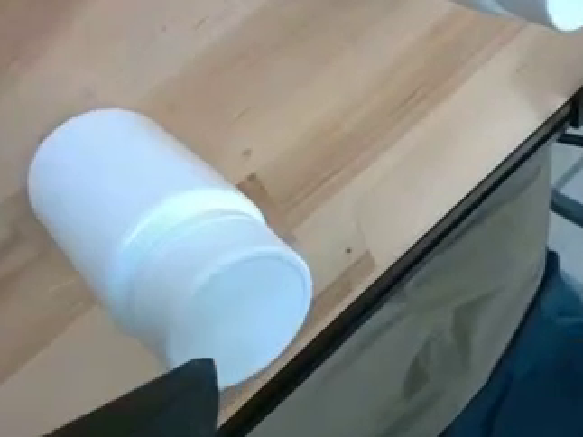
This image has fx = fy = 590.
- What is the distance between the camera and the white cap at [197, 278]?
- Somewhere near 11.4 cm.
- Do we move right or left to line up with the white cap at [197, 278]?
- The answer is left.
- Before grasping, in my camera's picture, do I need to go up or down to point straight at the white cap at [197, 278]?
- In the picture, up.
